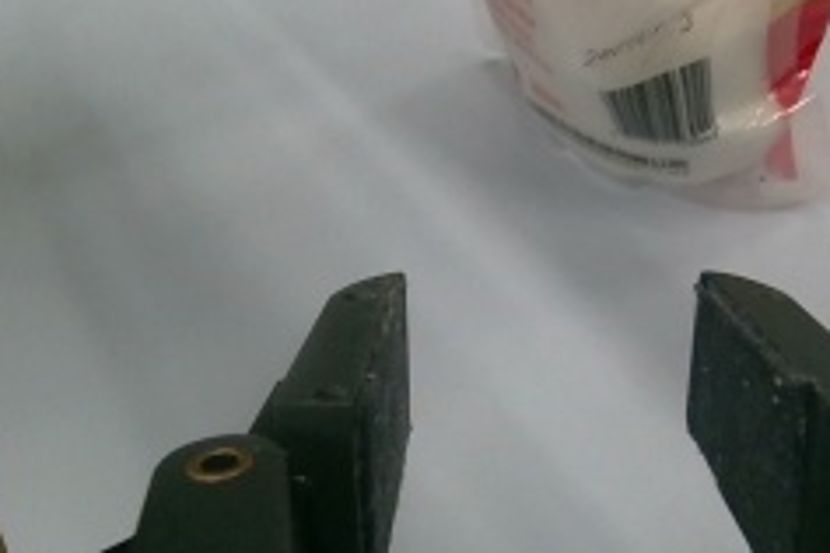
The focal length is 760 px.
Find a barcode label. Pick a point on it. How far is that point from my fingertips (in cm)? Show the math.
Where the fingertips would meet: pixel (552, 341), depth ≈ 11.2 cm
Barcode label: pixel (660, 110), depth ≈ 17.1 cm
Ahead = object depth - fingertip depth = 17.1 - 11.2 = 5.9 cm
Right of the fingertips ≈ 2.9 cm
Down from the fingertips ≈ -4.8 cm
Straight-line distance = √(ahead² + right² + down²) = √(5.9² + 2.9² + (-4.8)²) = 8.1 cm
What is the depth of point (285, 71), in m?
0.284
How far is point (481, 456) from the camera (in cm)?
19.4
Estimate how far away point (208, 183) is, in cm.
26.6
